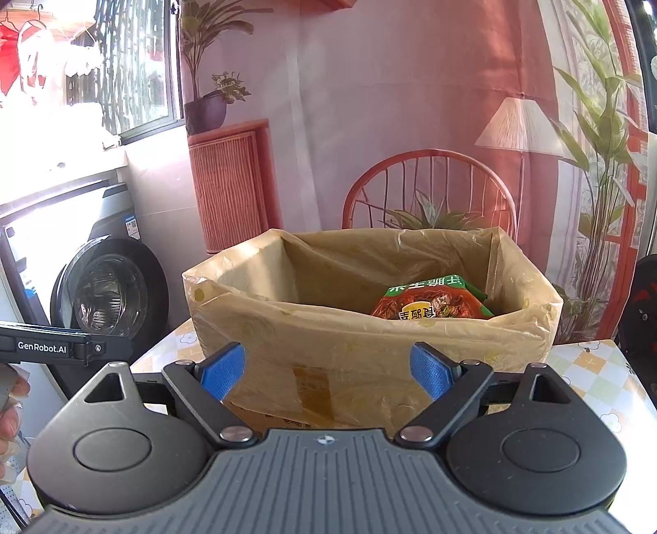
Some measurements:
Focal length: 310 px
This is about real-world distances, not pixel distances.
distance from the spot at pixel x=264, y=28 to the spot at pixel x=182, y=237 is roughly thirty-two inches
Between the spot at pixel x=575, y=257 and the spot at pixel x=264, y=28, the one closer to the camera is the spot at pixel x=264, y=28.
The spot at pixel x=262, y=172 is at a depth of twenty-four inches.
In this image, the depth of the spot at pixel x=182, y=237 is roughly forty-two inches.
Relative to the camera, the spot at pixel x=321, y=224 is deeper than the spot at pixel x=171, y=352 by five inches.
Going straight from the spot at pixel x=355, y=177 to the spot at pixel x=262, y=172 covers eight inches.
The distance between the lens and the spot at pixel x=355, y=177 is twenty-four inches.
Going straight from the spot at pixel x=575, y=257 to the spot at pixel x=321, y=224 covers twenty-six inches.
